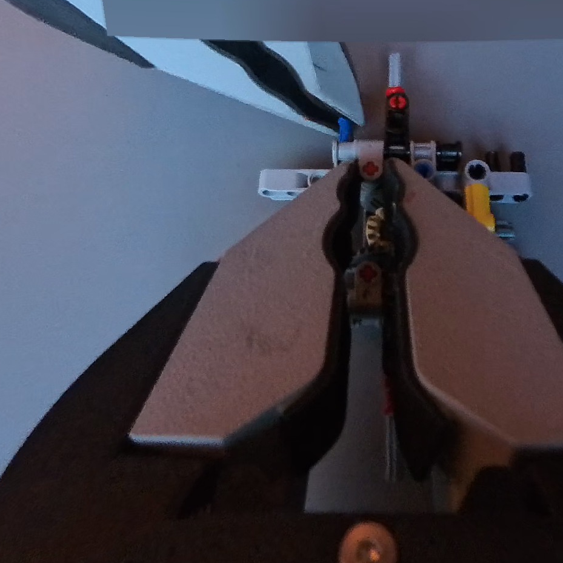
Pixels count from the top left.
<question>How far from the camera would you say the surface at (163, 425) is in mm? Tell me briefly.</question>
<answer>About 74 mm from the camera.</answer>
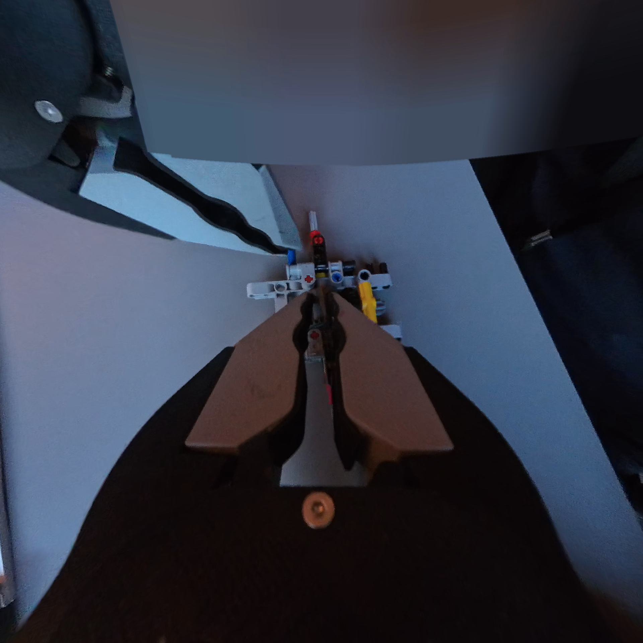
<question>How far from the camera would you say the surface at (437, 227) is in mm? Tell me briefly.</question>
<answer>About 188 mm from the camera.</answer>
